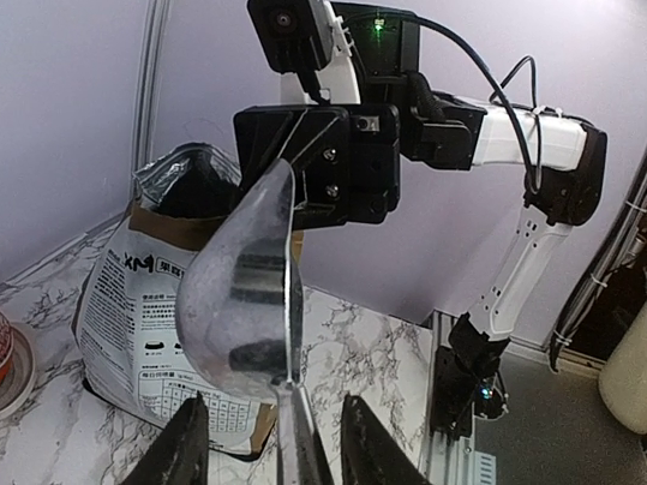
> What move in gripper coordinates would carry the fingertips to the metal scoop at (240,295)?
0.9 centimetres left, 2.2 centimetres up, 2.3 centimetres forward
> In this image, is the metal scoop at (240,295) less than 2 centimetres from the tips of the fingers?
no
